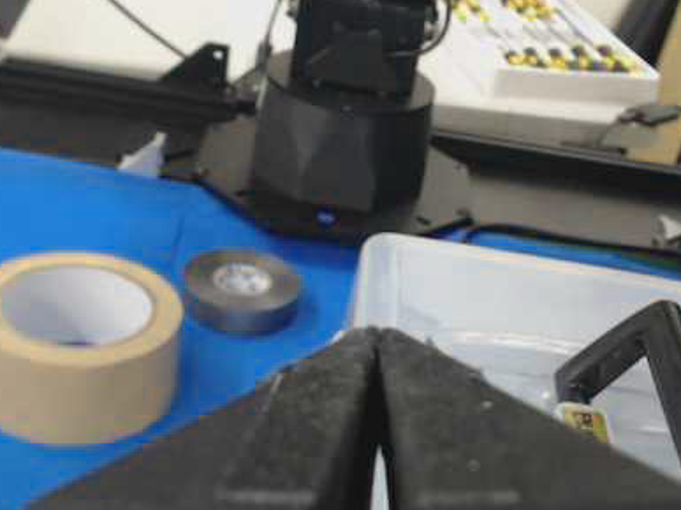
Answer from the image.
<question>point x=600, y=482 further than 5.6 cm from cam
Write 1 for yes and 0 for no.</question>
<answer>1</answer>
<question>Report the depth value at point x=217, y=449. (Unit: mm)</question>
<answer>103 mm</answer>
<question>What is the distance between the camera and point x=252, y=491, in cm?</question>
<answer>9.2 cm</answer>
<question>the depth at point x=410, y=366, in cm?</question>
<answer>13.4 cm</answer>
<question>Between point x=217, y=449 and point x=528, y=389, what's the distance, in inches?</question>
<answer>20.6 in</answer>
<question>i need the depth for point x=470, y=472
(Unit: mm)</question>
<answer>95 mm</answer>
